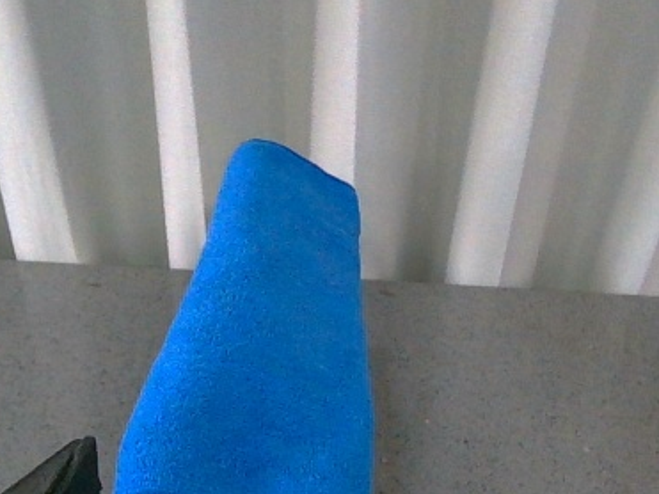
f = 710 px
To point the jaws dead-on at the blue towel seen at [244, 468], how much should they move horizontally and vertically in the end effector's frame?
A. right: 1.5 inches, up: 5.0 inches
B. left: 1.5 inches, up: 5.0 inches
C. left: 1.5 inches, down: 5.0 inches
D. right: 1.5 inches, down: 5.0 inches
C.
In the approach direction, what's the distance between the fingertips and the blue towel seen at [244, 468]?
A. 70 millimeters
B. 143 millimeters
B.
